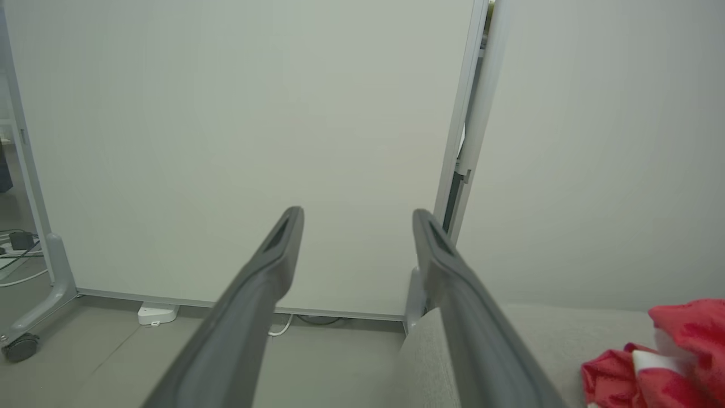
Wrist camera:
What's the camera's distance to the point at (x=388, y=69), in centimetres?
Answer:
55.5 cm
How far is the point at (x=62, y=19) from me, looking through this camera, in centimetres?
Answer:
51.6 cm
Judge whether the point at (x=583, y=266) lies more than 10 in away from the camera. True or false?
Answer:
true
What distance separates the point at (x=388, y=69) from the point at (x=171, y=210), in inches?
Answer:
23.3 in
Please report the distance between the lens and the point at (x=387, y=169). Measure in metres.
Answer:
0.625 m
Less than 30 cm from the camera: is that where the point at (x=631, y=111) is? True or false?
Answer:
false
